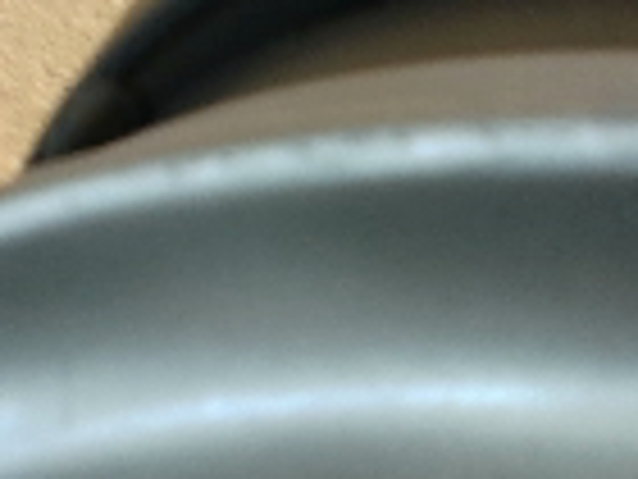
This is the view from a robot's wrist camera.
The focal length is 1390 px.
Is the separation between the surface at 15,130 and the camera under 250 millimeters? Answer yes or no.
No.
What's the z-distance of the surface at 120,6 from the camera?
421 millimeters.
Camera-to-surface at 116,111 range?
112 millimeters.
